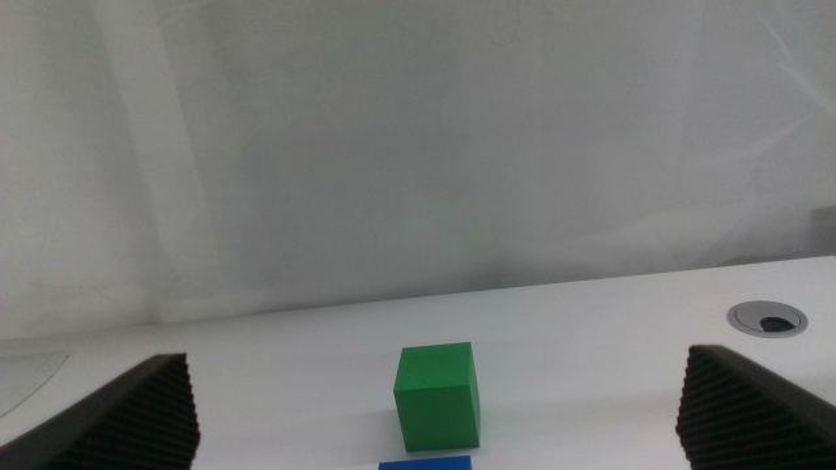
From the fingertips, how far forward (along the gripper axis) is the green cube? Tell me briefly.
About 21.6 cm, forward only.
